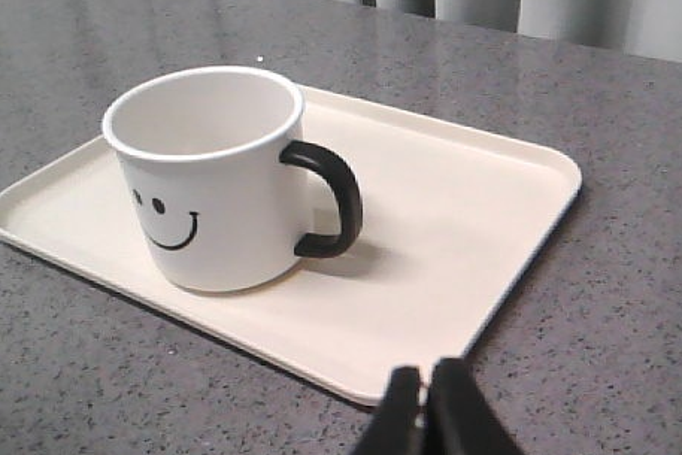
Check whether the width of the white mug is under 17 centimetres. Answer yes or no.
Yes.
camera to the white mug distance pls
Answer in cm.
32.2
